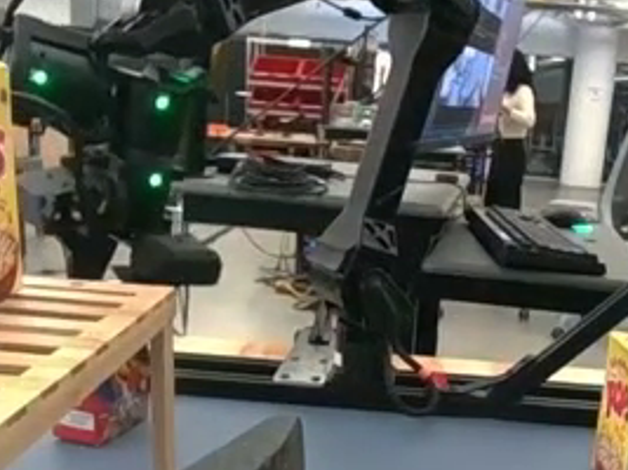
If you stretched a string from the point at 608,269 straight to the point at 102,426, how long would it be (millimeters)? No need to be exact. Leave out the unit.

773

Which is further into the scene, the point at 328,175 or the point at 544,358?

point at 328,175

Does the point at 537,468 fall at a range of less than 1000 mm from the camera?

yes

